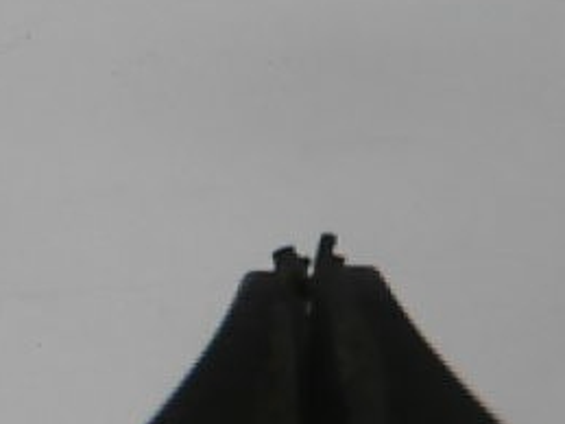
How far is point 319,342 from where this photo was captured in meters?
0.11

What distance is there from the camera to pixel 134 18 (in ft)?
1.31

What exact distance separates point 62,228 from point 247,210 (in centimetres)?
6.2

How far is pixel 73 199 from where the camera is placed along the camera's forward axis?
36.2cm

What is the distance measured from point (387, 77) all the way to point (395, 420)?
317mm

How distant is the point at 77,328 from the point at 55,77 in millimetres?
96

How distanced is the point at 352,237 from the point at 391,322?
257 mm

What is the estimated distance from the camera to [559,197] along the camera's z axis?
38.0 centimetres

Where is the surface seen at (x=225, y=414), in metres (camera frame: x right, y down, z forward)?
(-0.005, 0.017, 0.091)

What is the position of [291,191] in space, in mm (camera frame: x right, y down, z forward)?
(3, -7, 372)

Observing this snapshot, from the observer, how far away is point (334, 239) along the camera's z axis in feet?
1.20

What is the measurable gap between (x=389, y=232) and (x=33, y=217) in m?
0.12

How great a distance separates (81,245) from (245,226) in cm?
5.4

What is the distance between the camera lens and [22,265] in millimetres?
350

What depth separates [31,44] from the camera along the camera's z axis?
0.39 meters

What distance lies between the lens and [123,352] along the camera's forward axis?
340 millimetres

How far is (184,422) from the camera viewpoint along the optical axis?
0.09 m

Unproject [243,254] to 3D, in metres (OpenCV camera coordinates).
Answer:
(-0.013, 0.014, 0.359)
